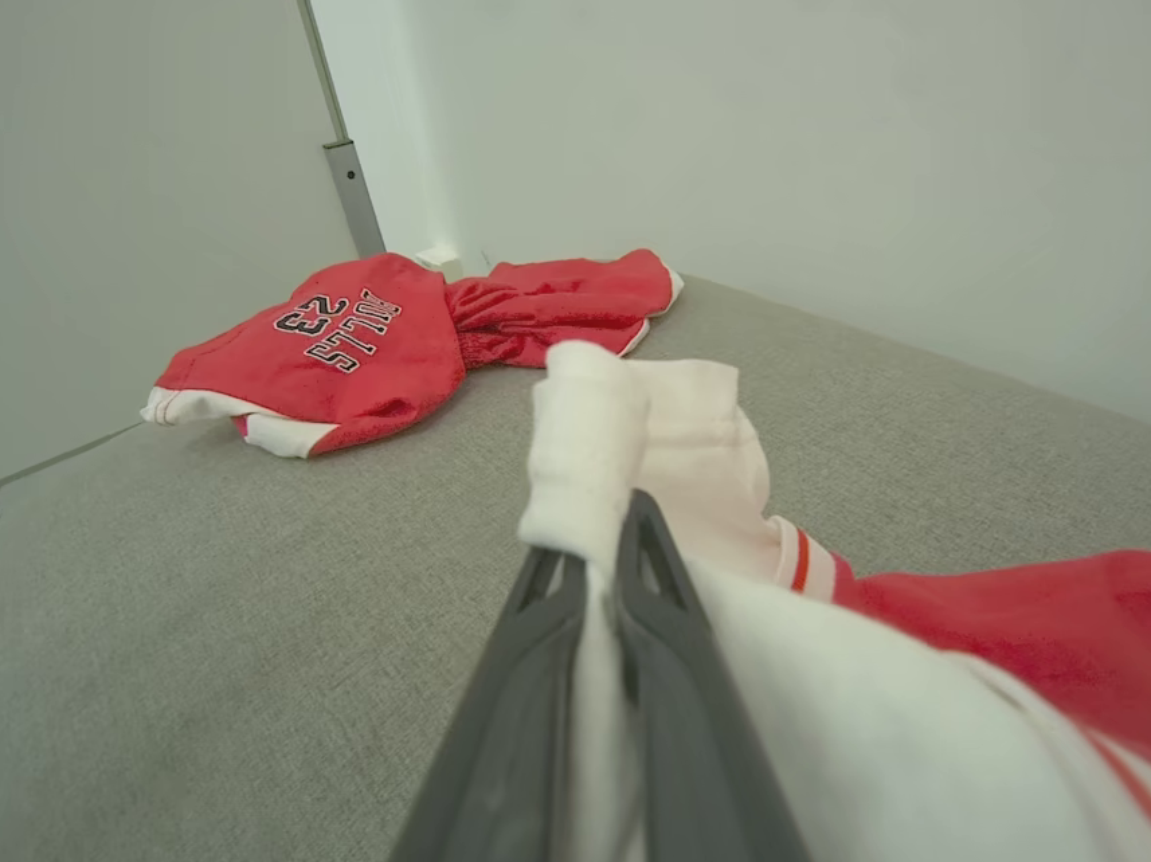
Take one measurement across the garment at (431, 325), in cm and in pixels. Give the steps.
Actual size ≈ 33.8 cm
Edges: (153, 422), (647, 251)
Size in pixels = √((647 − 153)² + (422 − 251)²) = 523 px
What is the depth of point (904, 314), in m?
0.548
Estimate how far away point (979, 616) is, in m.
0.200
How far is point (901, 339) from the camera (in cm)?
56.0
